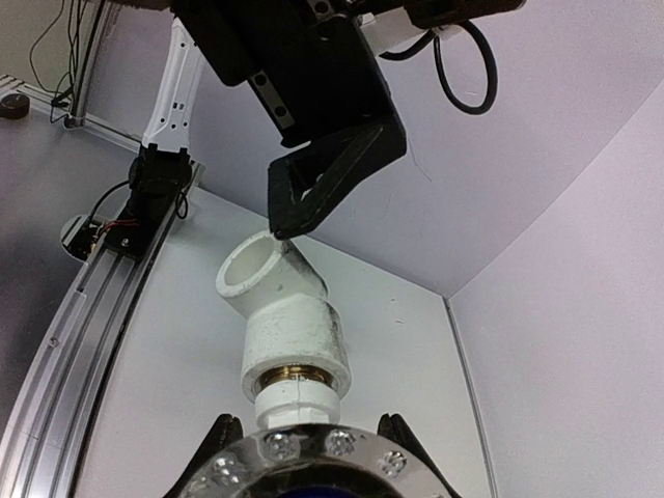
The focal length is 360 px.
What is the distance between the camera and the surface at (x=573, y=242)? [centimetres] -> About 71.5 cm.
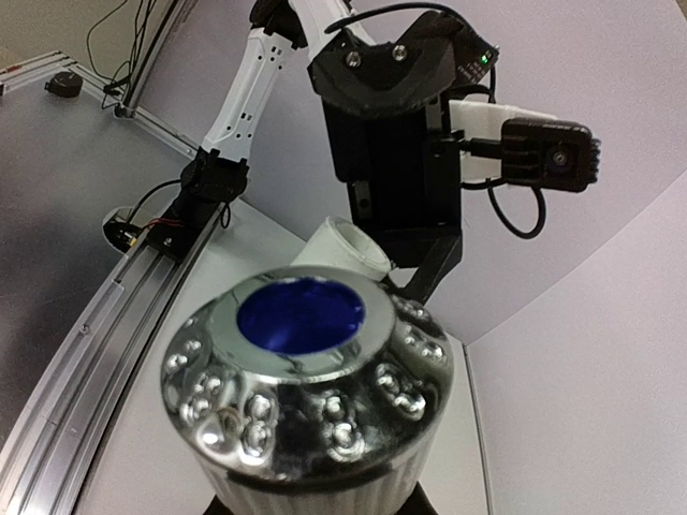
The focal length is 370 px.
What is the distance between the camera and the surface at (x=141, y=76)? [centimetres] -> About 60.0 cm.
